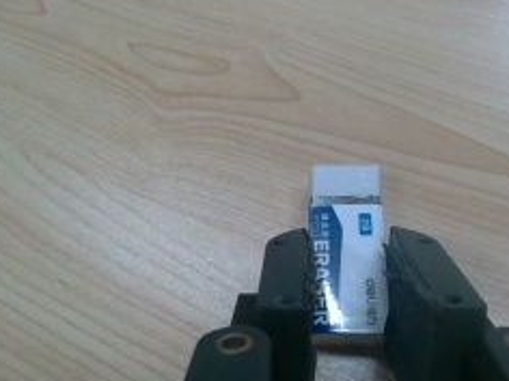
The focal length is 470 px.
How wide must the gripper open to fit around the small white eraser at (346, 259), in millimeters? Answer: Just about 13 millimeters.
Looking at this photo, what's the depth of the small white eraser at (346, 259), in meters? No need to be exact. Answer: Somewhere near 0.09 meters.
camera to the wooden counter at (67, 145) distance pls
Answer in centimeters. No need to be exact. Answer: Depth: 14 centimeters.
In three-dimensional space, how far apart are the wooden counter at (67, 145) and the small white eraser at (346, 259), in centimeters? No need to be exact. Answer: Straight line: 10 centimeters.
